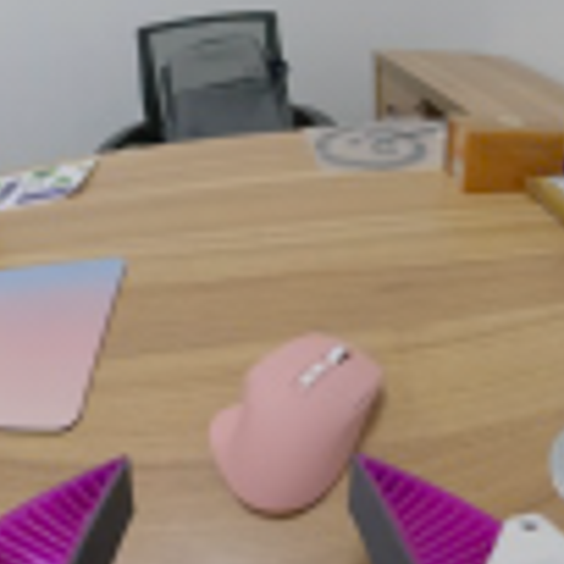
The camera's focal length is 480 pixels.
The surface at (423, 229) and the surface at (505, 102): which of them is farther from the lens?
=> The surface at (505, 102)
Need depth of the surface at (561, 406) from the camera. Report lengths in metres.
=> 0.276 metres
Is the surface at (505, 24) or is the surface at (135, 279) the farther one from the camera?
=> The surface at (505, 24)
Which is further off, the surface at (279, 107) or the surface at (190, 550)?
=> The surface at (279, 107)
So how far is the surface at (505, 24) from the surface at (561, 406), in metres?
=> 1.568 metres
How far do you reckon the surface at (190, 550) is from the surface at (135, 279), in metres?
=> 0.267 metres
